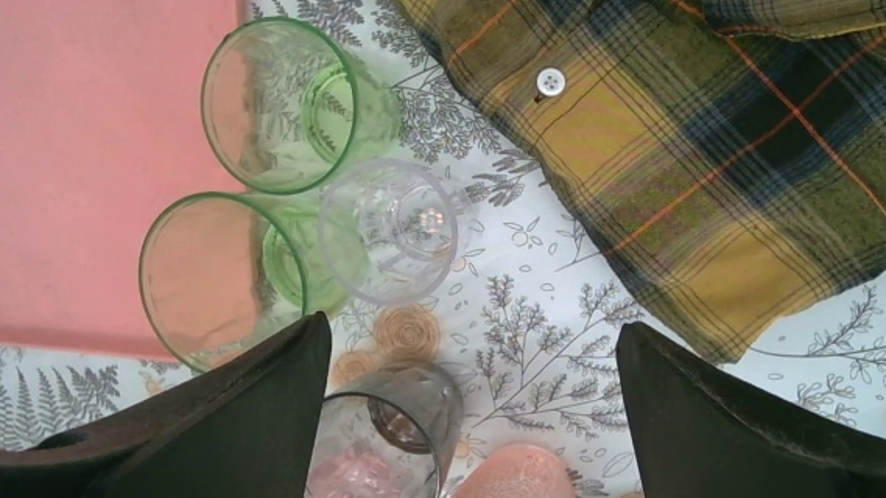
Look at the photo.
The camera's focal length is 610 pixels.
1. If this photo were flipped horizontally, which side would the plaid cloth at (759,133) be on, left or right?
left
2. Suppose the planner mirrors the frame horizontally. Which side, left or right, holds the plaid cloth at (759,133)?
left
